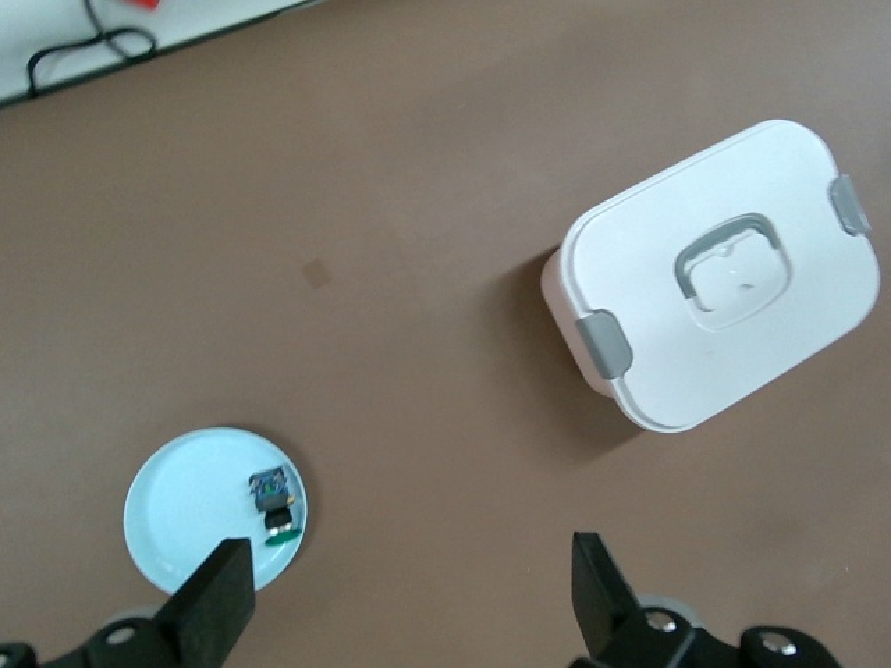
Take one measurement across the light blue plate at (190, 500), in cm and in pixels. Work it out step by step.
True span ≈ 18.7 cm
Edges: (123, 512), (307, 506)
Apparent span = sqrt((307 - 123)^2 + (512 - 506)^2) = 184 px
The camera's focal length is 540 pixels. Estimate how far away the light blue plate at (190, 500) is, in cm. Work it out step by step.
Depth = focal length * true span / apparent span = 540 * 18.7 / 184 = 54.9 cm
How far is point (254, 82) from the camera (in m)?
0.606
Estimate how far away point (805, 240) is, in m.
0.540
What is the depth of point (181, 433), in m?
0.585
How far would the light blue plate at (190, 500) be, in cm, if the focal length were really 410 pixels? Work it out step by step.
Depth = focal length * true span / apparent span = 410 * 18.7 / 184 = 41.7 cm
